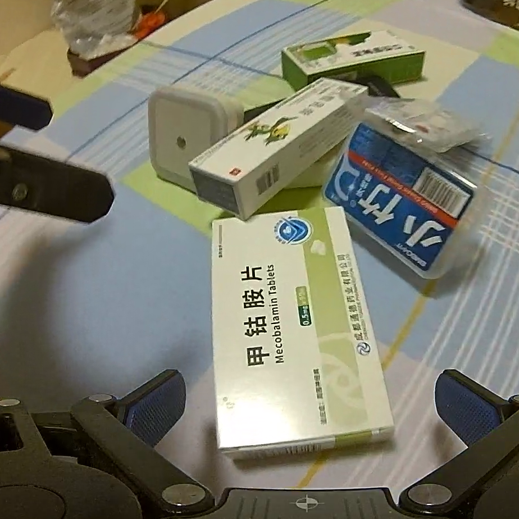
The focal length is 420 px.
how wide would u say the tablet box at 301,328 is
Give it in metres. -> About 0.069 m
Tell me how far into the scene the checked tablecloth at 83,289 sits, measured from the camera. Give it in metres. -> About 0.223 m
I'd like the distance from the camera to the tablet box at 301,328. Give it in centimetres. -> About 17.9 cm
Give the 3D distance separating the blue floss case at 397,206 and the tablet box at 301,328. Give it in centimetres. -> About 7.8 cm
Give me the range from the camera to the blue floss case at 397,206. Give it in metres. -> About 0.204 m
